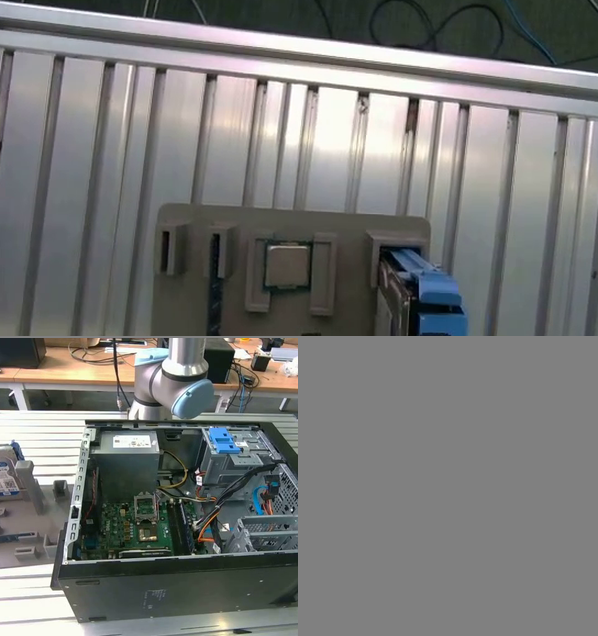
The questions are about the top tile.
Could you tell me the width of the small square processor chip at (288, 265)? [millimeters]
roughly 32 millimeters

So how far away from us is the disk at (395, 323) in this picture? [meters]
roughly 0.208 meters

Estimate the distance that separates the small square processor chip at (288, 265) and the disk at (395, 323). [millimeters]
roughly 131 millimeters

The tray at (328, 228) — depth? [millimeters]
roughly 330 millimeters

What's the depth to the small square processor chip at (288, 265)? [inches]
roughly 12.6 inches

